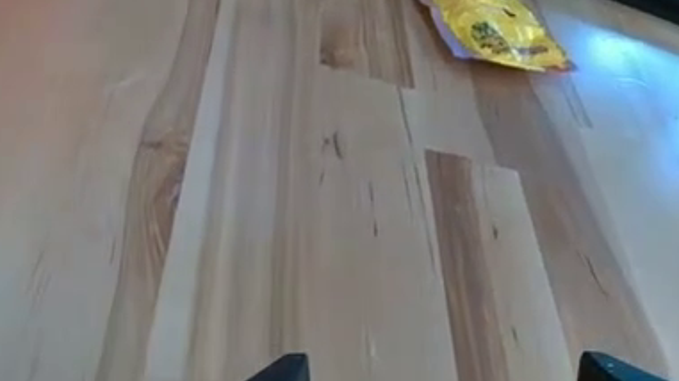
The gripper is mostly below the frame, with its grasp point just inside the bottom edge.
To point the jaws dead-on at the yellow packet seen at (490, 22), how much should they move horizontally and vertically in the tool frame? right: 3.8 cm, then up: 7.5 cm
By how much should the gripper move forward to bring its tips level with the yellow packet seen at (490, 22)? approximately 23.6 cm
